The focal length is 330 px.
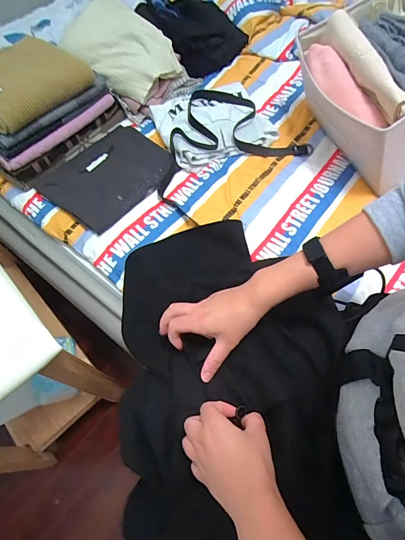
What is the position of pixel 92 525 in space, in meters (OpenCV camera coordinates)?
(-0.285, 0.665, 0.867)

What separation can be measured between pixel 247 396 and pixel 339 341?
0.500 feet

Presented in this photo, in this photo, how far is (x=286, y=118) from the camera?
2.835 ft

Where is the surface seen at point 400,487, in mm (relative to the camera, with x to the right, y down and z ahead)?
(173, 190, 284)

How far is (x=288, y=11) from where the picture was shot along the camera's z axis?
3.237 ft

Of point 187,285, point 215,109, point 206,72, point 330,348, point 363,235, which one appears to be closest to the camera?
point 363,235

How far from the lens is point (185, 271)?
61.8 cm

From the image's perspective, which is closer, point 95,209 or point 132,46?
point 95,209

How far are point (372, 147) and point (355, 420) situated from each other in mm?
495

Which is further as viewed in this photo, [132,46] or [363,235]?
[132,46]

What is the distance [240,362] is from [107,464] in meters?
0.685

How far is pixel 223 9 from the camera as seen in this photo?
1.011m

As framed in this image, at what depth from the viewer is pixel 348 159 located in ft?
2.501

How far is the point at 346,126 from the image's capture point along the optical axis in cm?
63.0

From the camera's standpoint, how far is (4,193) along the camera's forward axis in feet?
2.653

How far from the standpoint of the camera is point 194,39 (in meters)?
0.921

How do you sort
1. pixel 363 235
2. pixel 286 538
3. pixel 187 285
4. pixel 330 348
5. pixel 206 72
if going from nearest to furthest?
pixel 286 538 → pixel 363 235 → pixel 330 348 → pixel 187 285 → pixel 206 72

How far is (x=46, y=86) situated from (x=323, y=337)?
75.6 centimetres

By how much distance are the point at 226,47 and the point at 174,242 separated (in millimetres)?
664

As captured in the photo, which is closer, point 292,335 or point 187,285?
point 292,335

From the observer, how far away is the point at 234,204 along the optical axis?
0.739 meters

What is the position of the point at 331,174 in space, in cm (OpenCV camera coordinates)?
(30.1, -22.2, 75.6)

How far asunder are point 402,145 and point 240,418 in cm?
56.6
